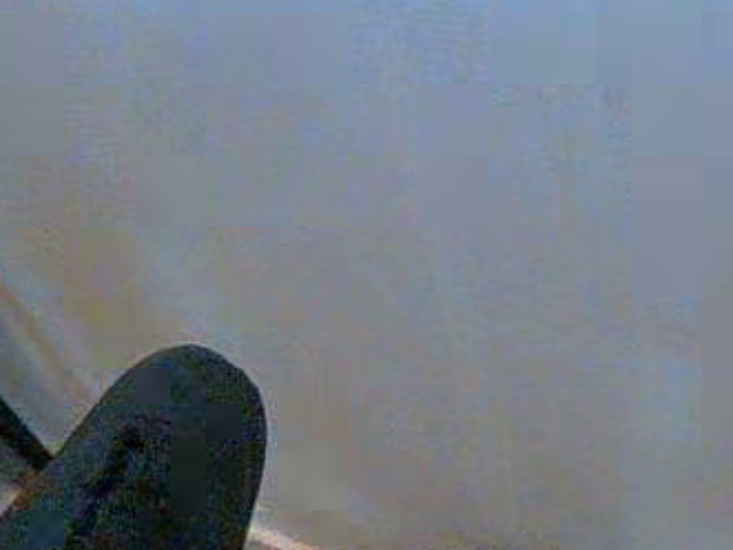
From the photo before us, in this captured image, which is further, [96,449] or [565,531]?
[565,531]

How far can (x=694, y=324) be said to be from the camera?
0.341m

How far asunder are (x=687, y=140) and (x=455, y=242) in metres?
0.123

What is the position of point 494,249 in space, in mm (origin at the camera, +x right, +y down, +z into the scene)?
(54, -10, 372)

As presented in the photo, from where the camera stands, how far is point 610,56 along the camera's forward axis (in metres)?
0.278

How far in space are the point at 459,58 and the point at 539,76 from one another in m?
0.029

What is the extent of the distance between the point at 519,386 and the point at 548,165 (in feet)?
0.480

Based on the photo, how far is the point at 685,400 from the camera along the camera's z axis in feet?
1.229

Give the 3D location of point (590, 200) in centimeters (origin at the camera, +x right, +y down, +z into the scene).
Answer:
(8.3, -2.7, 32.5)

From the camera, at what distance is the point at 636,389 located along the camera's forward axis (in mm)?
387

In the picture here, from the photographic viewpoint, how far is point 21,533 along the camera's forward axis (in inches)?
2.72

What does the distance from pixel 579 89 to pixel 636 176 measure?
38mm

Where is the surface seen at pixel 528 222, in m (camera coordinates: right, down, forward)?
(0.064, -0.020, 0.351)

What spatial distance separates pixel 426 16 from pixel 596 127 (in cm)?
6.8

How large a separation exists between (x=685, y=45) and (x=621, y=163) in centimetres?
5.3

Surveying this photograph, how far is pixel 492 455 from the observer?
49.3 centimetres

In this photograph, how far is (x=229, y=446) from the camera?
0.090 meters

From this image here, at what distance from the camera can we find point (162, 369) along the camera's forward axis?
94 millimetres

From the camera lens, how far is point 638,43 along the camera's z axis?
26.9 cm
